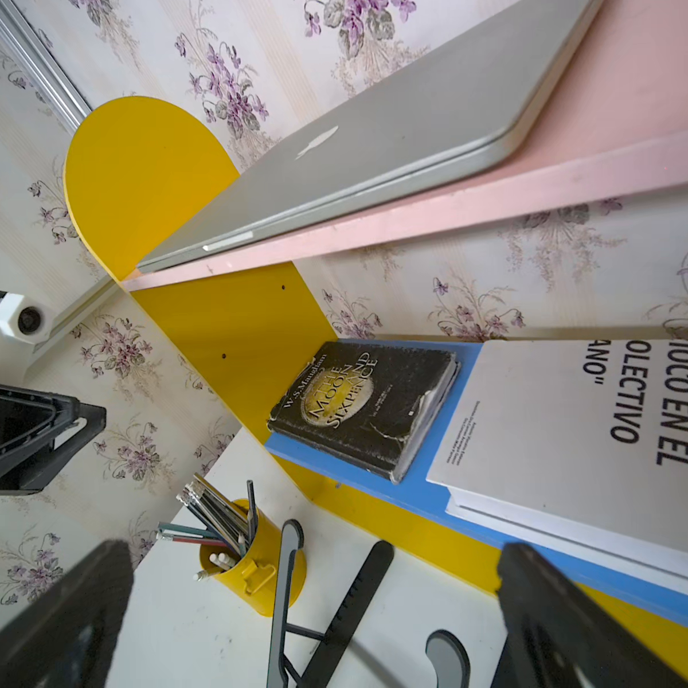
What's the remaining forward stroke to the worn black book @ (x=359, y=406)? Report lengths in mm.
Around 313 millimetres.
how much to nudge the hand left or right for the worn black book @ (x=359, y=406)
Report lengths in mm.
Right 60 millimetres.
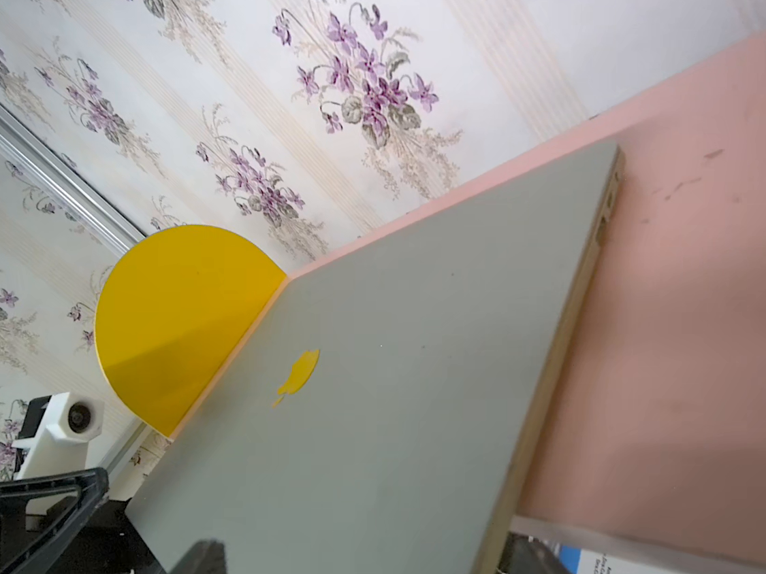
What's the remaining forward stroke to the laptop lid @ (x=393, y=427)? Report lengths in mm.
Around 64 millimetres.
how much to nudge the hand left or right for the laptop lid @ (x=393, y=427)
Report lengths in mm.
Right 12 millimetres.
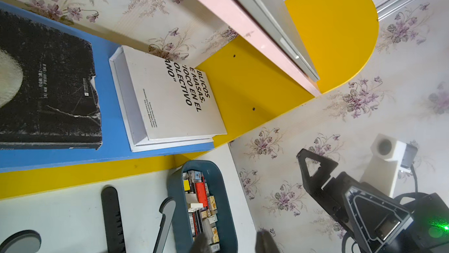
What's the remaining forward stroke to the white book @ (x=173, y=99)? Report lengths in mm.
Around 305 millimetres.
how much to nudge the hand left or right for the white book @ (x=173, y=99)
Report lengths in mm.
Left 111 millimetres.
